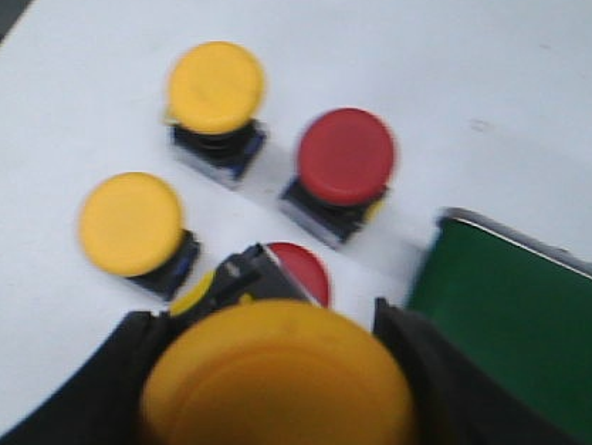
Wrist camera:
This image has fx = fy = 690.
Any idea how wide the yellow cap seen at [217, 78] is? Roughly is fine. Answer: ~0.04 m
